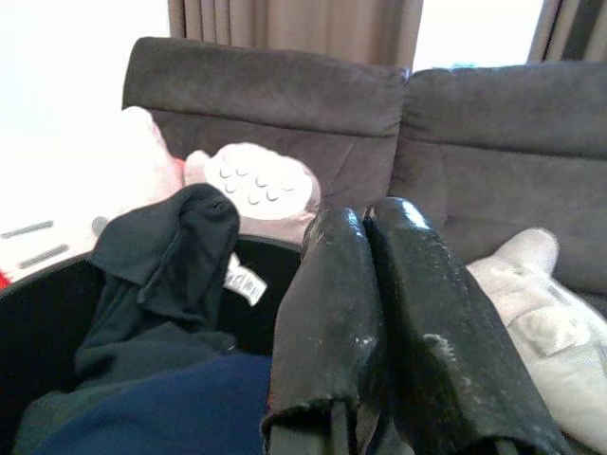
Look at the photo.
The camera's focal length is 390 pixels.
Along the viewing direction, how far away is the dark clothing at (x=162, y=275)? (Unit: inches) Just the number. 15.3
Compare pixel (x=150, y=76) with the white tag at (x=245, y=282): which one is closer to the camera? white tag at (x=245, y=282)
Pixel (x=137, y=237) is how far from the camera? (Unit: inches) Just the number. 14.6
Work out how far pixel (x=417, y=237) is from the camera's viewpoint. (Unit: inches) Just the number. 2.7
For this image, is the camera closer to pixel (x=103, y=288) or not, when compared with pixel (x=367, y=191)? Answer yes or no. Yes.
